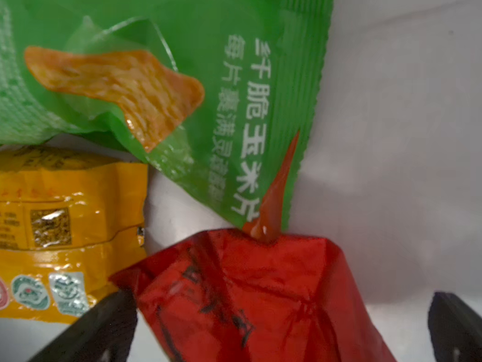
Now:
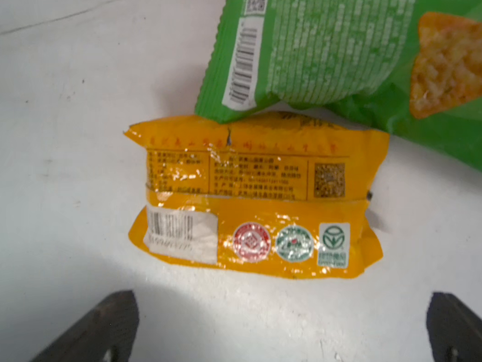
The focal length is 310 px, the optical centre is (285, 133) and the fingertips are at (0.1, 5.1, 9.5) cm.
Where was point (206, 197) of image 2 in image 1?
out of view
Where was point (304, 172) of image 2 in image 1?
[22, 219]
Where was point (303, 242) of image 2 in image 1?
[38, 291]
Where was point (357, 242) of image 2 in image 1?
[99, 290]
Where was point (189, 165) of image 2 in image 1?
out of view
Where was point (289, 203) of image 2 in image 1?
[13, 252]
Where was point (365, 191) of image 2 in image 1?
[108, 229]
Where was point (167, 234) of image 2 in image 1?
out of view
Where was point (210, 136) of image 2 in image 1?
out of view
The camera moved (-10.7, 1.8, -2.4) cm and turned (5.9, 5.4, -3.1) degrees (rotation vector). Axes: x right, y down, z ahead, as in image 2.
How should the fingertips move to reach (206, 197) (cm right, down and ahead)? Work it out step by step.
Match in image 1: out of view, so can't triangulate
Estimated depth: about 12.1 cm
Right of the camera: about -3.1 cm
Down from the camera: about 2.3 cm
From the fingertips = (right, down, depth) - fingertips = (-3.1, 2.3, 12.1) - (0.1, 5.1, 9.5) = (-3.2, -2.8, 2.6) cm
If I closed now, would that point be between the fingertips? no
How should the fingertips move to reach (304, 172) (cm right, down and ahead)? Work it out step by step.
Match in image 1: (22, 219)
Lens distortion: small
Without the rotation = (22, 219) rotated by (-5.9, -5.4, 3.1) degrees = (-50, 247)
Shift in x = -50 - 304 = -354 px
Pixels from centre = -50 - 285 = -335 px
Depth = (focal length * move right - pixels from centre * move ahead) / shift = (310 * (-10.7) - (-335) * (-2.4)) / (-354) = (-3317 - 804) / (-354) = -4121 / (-354) = 11.6 cm
Right of the camera = (x - centre x) * depth / focal length = (304 - 285) * 11.6 / 310 = 0.7 cm
Down from the camera = (y - centre y) * depth / focal length = (172 - 133) * 11.6 / 310 = 1.5 cm
From the fingertips = (right, down, depth) - fingertips = (0.7, 1.5, 11.6) - (0.1, 5.1, 9.5) = (0.6, -3.6, 2.1) cm
If I closed now, would that point be between the fingertips? no
